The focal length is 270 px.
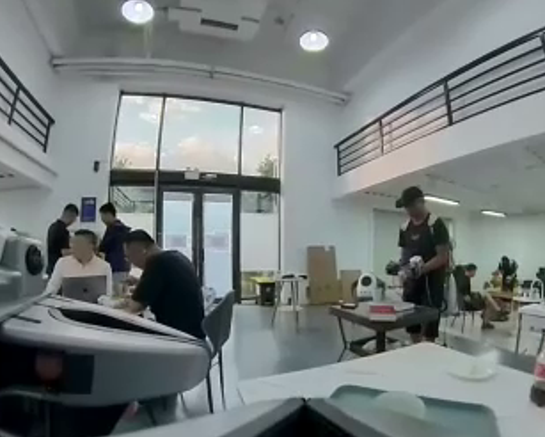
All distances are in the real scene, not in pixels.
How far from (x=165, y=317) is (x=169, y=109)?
17.557 ft

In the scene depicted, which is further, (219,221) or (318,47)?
(219,221)

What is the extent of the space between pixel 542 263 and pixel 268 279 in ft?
19.609

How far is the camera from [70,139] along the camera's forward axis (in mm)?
4853

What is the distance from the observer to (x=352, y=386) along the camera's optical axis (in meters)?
0.522

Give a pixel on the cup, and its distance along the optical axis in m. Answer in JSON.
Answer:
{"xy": [402, 402], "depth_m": 0.309}

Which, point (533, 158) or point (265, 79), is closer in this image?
point (533, 158)

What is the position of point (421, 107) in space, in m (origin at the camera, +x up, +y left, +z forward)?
(1.851, -2.291, 3.864)

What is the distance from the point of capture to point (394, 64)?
4.551 m

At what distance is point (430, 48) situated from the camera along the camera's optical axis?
12.175 ft

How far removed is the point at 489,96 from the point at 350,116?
3.453 metres

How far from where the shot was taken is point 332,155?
6322 millimetres

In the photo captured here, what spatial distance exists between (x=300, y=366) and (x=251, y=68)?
5.680 metres

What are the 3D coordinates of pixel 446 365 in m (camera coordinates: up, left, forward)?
(-0.405, -0.498, 0.596)

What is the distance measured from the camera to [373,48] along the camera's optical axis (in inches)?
189.64

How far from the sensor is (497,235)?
5.157m

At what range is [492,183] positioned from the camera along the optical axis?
4.028 meters

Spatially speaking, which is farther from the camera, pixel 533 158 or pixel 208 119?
pixel 208 119
